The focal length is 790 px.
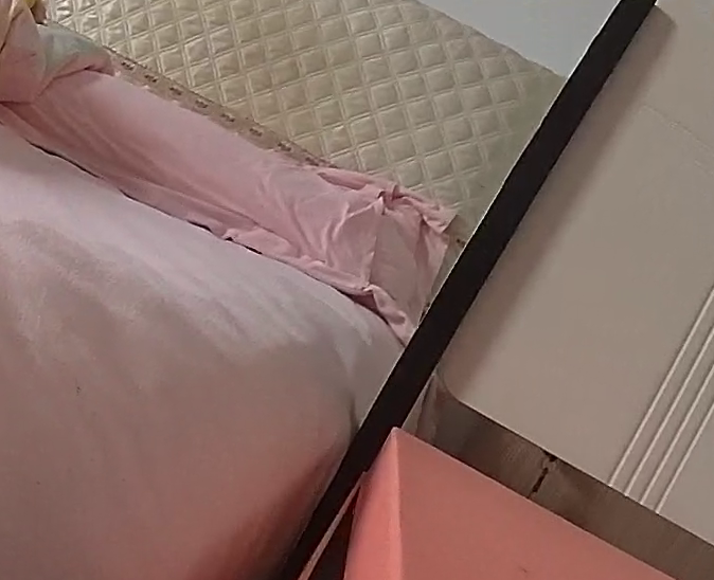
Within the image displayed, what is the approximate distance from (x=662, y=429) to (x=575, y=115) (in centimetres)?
20.6

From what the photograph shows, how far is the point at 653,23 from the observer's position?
0.493m

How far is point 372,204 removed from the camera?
3.265ft

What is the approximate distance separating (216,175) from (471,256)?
532 mm

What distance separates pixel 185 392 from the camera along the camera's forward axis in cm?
25.0

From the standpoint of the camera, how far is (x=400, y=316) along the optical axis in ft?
2.904

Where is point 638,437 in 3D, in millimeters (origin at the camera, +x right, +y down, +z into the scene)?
(170, 88, 456)

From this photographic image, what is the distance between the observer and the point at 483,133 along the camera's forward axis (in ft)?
4.093

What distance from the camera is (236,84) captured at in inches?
50.20

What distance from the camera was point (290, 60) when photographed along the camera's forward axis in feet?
4.177

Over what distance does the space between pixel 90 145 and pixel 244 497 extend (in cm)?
74.5

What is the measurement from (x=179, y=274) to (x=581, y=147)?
0.858 ft

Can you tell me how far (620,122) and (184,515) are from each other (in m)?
0.386

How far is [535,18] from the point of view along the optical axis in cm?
133.6

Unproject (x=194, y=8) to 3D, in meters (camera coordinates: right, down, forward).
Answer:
(-0.293, -0.488, 1.301)

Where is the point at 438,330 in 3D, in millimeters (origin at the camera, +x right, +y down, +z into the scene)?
(48, 24, 468)

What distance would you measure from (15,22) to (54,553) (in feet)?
2.720

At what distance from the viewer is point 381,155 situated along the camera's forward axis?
1247 mm

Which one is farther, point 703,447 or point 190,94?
point 190,94

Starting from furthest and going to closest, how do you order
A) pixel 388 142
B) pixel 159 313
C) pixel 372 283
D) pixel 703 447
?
1. pixel 388 142
2. pixel 372 283
3. pixel 703 447
4. pixel 159 313

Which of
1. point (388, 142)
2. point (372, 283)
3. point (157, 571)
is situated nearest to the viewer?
point (157, 571)

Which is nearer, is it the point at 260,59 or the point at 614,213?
the point at 614,213
